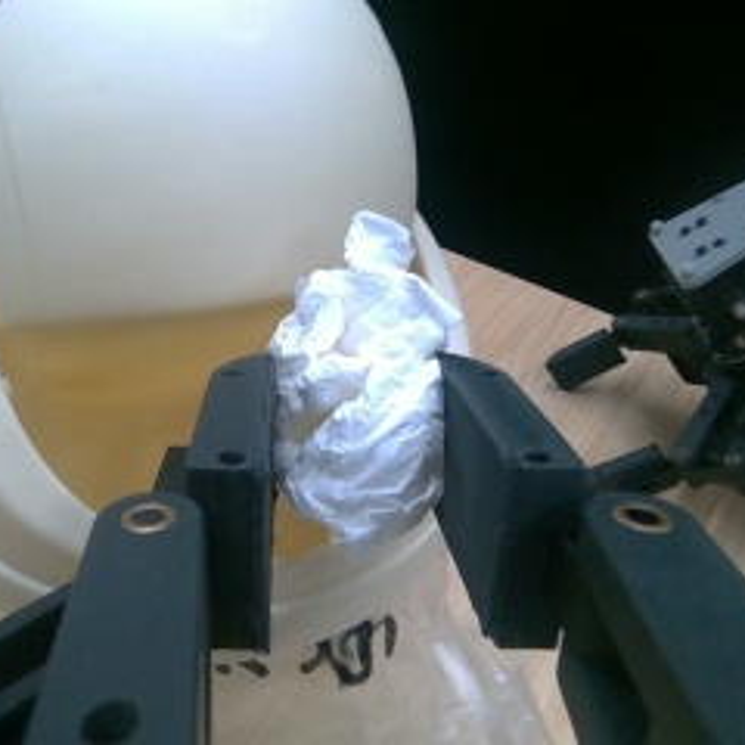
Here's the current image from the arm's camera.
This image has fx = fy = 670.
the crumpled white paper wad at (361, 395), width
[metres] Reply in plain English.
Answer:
About 0.024 meters across.
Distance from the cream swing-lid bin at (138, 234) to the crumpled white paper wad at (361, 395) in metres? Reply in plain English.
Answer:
I'd say 0.052 meters.
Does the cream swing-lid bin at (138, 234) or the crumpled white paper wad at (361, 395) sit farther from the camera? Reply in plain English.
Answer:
The cream swing-lid bin is farther.
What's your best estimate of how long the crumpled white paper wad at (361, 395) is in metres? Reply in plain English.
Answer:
My estimate is 0.050 meters.
